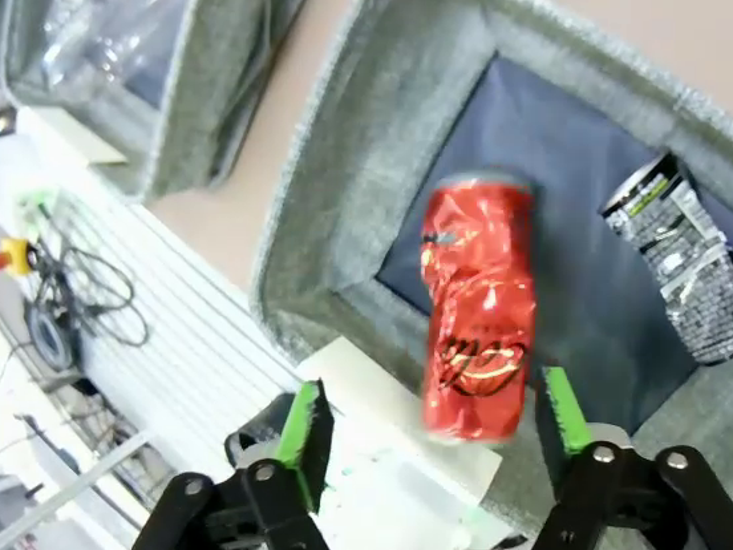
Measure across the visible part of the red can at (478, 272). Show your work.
True size ~ 12.6 cm
Opposite edges: (477, 178), (480, 441)
Size in pixels = sqrt((480 - 477)**2 + (441 - 178)**2) = 263 px
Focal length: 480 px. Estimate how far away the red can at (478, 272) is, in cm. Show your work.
Depth = focal length * true size / size in pixels = 480 * 12.6 / 263 = 23.0 cm
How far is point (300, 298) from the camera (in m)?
0.301
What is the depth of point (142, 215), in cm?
59.4
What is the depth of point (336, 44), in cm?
18.5
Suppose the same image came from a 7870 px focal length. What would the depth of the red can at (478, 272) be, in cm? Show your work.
Depth = focal length * true size / size in pixels = 7870 * 12.6 / 263 = 377.0 cm
